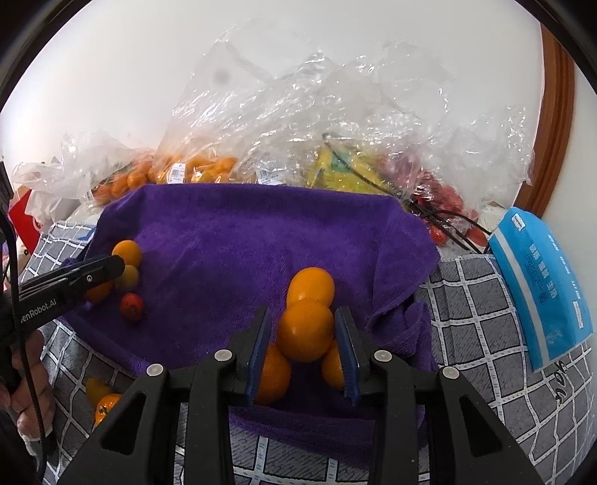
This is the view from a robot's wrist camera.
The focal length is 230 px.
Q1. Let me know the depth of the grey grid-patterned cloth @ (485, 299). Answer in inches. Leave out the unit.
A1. 6.2

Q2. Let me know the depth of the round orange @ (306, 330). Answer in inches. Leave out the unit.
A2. 4.5

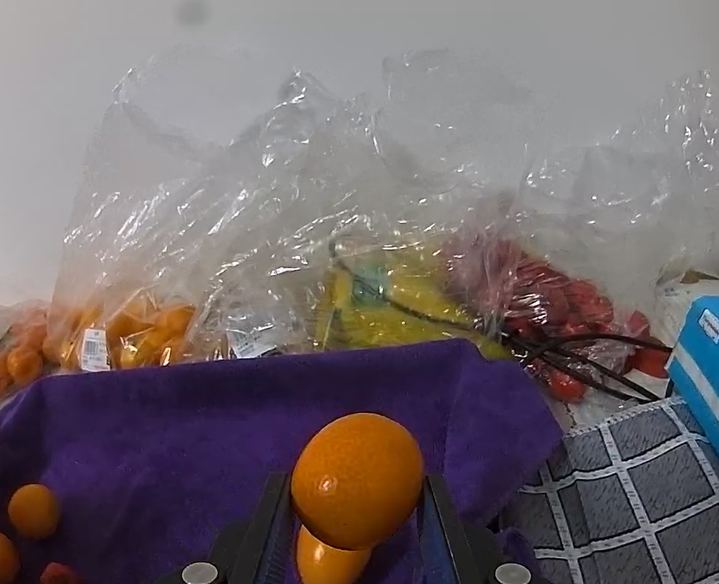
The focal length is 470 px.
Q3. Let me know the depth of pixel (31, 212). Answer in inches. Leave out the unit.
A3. 15.9

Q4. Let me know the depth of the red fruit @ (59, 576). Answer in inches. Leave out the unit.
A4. 6.4

